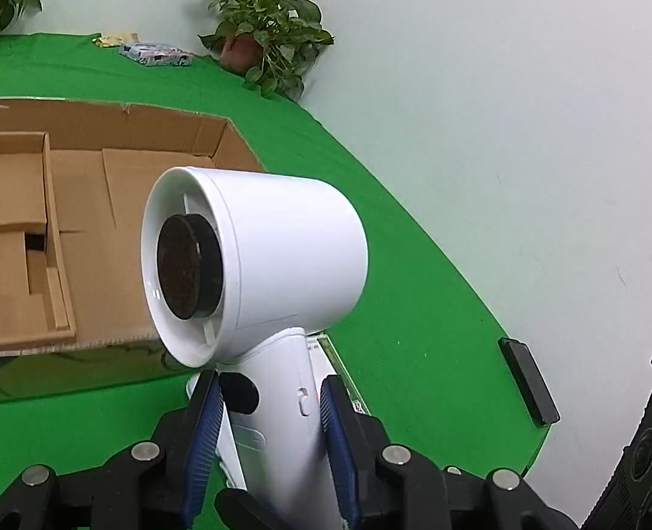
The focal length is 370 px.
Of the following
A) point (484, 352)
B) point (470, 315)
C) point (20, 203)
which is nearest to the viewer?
point (20, 203)

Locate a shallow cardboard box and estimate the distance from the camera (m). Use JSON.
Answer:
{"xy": [74, 130], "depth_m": 0.383}

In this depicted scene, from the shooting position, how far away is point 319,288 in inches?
4.09

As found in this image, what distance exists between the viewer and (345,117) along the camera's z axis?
98.9 cm

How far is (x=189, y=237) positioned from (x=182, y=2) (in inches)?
49.99

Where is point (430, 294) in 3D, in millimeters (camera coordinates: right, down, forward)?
(177, 48, 609)

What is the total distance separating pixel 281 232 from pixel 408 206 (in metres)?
0.802

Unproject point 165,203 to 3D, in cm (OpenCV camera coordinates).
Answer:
(-4.9, -2.0, 10.8)

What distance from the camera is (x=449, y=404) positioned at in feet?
1.420

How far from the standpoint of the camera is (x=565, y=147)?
57.8 centimetres

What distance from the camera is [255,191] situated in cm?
9.7

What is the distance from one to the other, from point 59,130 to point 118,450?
0.401 metres

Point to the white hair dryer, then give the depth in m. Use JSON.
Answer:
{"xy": [269, 252], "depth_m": 0.092}

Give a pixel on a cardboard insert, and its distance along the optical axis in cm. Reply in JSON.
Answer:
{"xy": [15, 239], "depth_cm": 22.6}

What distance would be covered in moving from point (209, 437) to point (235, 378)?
0.019m

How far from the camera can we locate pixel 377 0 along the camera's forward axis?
86.0 centimetres

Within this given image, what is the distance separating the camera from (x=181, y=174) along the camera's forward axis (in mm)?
95

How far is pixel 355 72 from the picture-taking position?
0.947 m

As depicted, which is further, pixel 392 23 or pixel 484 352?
pixel 392 23

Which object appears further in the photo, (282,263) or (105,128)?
(105,128)
